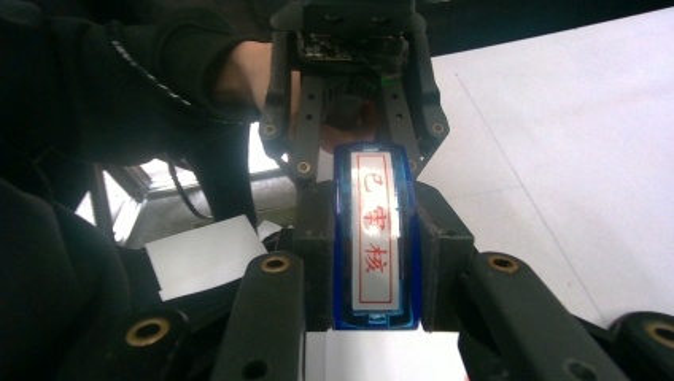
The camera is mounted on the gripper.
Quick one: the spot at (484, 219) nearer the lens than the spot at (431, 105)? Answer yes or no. No.
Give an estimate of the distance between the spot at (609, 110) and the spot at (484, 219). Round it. 19 cm.
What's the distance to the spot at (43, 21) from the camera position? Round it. 27 cm.
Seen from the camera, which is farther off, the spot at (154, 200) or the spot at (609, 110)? The spot at (154, 200).
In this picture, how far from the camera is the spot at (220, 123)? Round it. 31 cm.
